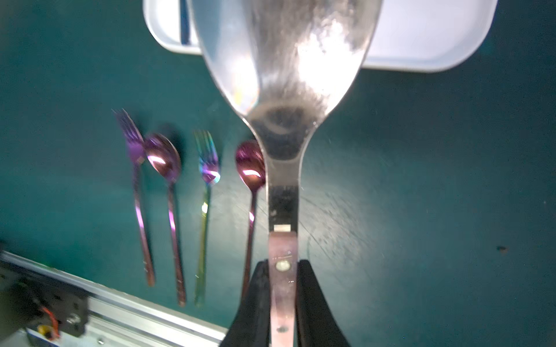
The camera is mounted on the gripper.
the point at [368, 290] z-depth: 20.8 cm
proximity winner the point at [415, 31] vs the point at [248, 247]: The point at [415, 31]
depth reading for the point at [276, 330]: 8.0 cm
